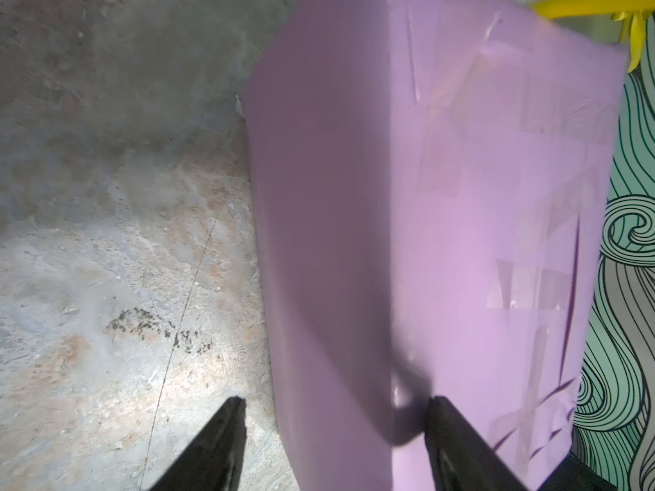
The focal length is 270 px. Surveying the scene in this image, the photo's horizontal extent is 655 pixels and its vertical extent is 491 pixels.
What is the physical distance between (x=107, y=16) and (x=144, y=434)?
0.215 metres

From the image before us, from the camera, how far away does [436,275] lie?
86mm

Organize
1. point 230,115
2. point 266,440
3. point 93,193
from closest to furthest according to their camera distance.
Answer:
point 93,193, point 230,115, point 266,440

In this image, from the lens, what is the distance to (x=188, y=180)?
0.164 metres

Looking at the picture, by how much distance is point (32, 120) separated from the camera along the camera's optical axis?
127 millimetres

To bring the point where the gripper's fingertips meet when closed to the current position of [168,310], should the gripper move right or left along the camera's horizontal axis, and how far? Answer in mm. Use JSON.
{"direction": "left", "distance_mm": 98}

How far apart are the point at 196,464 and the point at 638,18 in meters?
0.584

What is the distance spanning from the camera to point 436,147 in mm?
78

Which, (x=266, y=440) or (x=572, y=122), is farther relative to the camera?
(x=266, y=440)

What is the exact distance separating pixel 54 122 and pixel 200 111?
65 millimetres

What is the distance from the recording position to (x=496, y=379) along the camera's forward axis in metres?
0.114

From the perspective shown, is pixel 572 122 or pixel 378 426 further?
pixel 572 122

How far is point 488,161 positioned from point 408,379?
0.072 metres

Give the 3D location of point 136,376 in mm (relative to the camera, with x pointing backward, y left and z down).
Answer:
(-163, 112, 73)

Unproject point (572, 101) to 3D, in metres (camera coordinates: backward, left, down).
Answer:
(-0.114, -0.103, -0.056)

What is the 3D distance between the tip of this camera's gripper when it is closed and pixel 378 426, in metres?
0.016

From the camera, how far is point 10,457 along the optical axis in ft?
0.452

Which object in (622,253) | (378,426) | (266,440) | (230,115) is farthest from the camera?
(622,253)

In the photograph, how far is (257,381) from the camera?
0.204m

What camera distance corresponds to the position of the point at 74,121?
13.5 centimetres

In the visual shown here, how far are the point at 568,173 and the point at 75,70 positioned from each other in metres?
0.231

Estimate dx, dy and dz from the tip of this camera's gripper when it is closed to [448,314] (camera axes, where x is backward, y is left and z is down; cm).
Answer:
(0.3, -3.8, -3.1)

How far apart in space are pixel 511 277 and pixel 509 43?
77 mm

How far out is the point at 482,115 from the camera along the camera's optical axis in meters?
0.086

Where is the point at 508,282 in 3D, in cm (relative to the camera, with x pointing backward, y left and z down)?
(-10.8, -7.2, 1.4)

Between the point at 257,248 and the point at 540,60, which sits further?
the point at 257,248

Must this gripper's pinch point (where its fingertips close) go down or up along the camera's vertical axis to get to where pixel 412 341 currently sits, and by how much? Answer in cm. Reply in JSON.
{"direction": "up", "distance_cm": 2.4}
